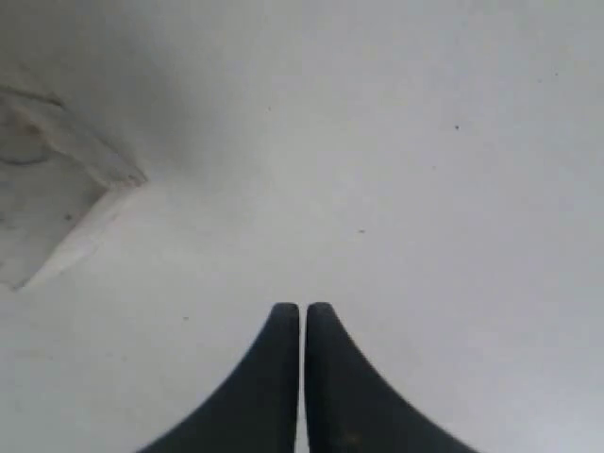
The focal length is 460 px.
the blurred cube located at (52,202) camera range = 0.122 meters.
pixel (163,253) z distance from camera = 0.167 meters.
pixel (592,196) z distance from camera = 0.166 meters.
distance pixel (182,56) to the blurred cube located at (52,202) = 0.066 meters.
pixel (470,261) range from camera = 0.168 meters.
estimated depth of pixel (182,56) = 0.157 meters.
